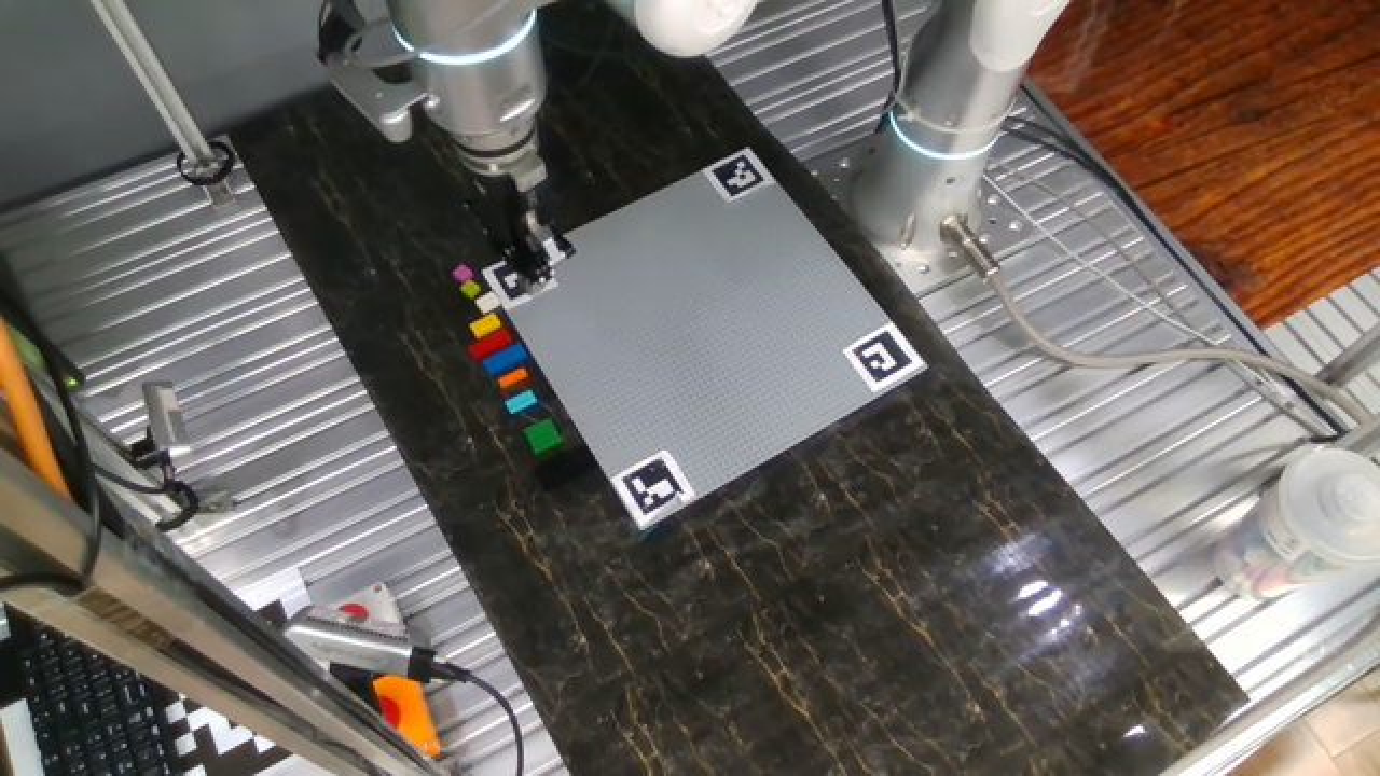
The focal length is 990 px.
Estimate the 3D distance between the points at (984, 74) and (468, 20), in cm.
54.0
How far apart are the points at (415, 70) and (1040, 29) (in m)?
0.587
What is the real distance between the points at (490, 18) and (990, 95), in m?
0.554
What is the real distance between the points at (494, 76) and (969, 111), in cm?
53.1
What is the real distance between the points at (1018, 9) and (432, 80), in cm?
52.7
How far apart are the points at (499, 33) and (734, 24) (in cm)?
16.1
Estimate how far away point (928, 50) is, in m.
0.991
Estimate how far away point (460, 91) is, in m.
0.710
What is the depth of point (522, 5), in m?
0.685
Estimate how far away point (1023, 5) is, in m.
0.889
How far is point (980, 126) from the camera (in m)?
1.041
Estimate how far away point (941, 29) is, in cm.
96.3
